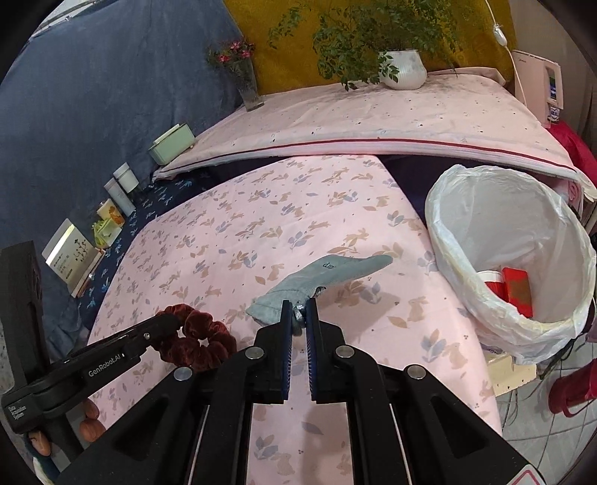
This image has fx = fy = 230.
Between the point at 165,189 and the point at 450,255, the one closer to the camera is the point at 450,255.
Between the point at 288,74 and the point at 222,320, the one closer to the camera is the point at 222,320.
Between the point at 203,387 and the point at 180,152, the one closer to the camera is the point at 203,387.
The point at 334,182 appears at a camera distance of 35 cm.
